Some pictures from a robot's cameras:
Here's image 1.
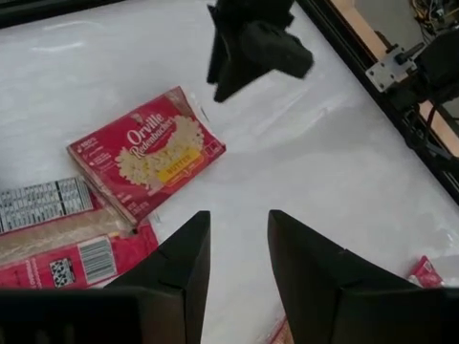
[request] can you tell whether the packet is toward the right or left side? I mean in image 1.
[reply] Left.
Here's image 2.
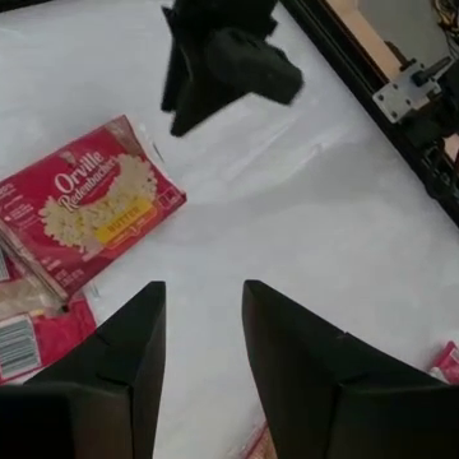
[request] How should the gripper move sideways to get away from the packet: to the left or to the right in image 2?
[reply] Right.
